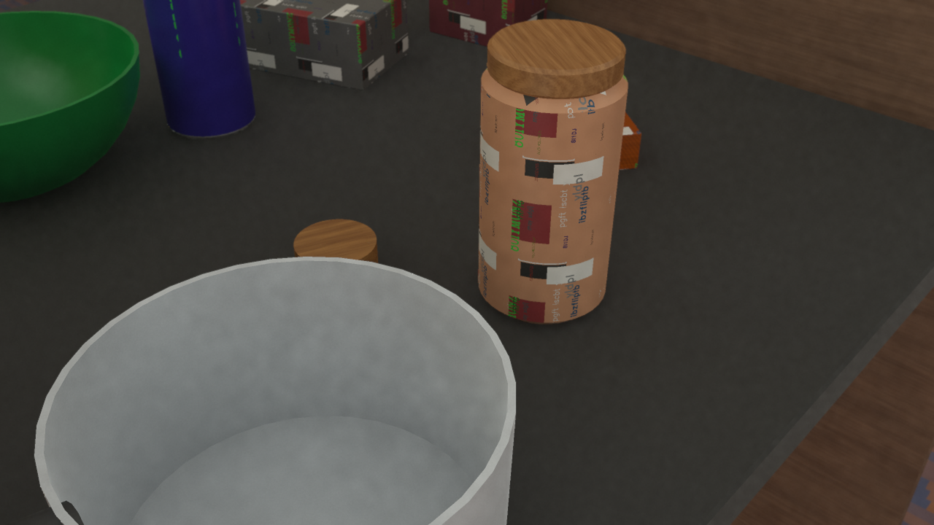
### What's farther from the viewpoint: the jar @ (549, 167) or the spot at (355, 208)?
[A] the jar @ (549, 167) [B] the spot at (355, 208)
[B] the spot at (355, 208)

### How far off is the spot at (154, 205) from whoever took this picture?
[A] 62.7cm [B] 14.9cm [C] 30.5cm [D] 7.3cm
[A] 62.7cm

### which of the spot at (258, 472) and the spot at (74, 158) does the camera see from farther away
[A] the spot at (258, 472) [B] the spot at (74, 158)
[B] the spot at (74, 158)

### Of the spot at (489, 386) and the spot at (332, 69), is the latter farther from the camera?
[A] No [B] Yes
[B] Yes

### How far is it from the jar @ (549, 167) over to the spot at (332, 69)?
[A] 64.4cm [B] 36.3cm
[B] 36.3cm

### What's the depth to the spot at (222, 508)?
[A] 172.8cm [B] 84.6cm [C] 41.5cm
[C] 41.5cm

